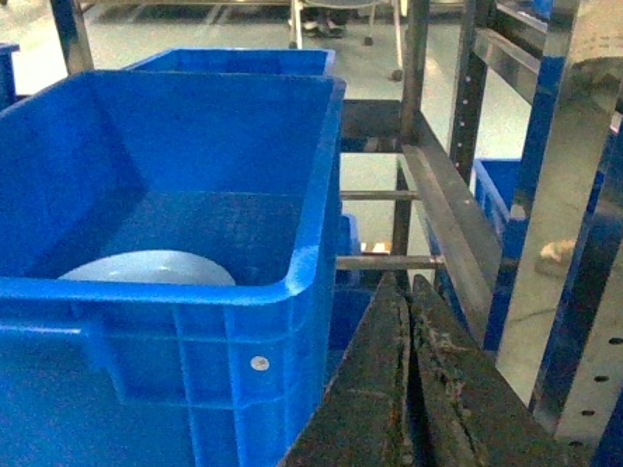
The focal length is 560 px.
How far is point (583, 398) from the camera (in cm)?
51.8
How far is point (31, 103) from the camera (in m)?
0.587
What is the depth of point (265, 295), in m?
0.286
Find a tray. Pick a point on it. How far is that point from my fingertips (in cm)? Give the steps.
Where the fingertips would meet: at (400, 291), depth ≈ 10.1 cm
Tray: at (152, 267), depth ≈ 56.3 cm
Forward = object depth − fingertip depth = 56.3 − 10.1 = 46.2 cm
Right of the fingertips ≈ -20.7 cm
Down from the fingertips ≈ 8.0 cm
Distance = √(forward² + right² + down²) = √(46.2² + (-20.7)² + 8.0²) = 51.3 cm
